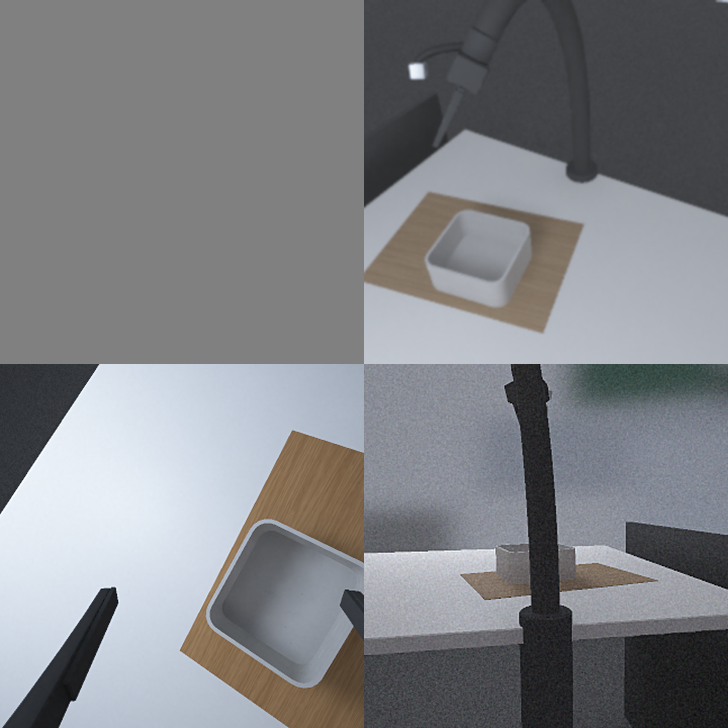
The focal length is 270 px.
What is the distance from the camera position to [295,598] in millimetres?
420

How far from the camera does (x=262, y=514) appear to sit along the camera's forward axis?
0.456 meters

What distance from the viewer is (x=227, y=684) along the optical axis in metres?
0.455

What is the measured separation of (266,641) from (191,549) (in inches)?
8.18

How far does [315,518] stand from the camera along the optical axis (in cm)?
42.2

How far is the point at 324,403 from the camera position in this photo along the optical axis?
0.434 metres

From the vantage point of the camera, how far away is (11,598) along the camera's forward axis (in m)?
0.675

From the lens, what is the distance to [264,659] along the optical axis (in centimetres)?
36.3

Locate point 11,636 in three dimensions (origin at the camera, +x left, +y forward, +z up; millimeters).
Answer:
(398, 663, -215)

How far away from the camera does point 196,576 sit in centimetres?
49.5

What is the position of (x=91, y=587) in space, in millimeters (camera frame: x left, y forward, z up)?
(190, 586, -90)

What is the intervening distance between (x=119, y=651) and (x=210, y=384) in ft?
1.837

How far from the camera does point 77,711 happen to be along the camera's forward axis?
0.571m

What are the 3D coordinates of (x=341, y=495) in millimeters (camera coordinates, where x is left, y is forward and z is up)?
(-260, 409, 80)

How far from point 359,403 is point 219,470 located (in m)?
0.250
